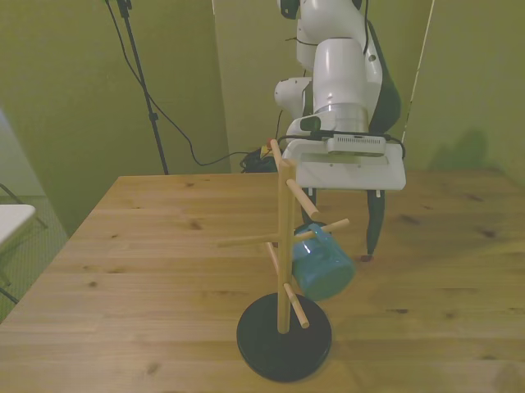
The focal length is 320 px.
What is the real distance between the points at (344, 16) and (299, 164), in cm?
35.6
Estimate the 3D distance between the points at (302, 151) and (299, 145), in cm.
1.1
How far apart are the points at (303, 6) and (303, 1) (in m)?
0.011
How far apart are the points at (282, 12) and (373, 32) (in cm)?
28.6
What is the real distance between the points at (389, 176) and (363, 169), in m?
0.042
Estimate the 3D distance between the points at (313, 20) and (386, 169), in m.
0.363
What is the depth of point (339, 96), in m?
0.491
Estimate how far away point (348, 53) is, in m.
0.501
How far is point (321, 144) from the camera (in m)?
0.491
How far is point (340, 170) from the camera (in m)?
0.493
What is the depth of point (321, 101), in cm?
50.7
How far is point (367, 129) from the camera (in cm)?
49.9
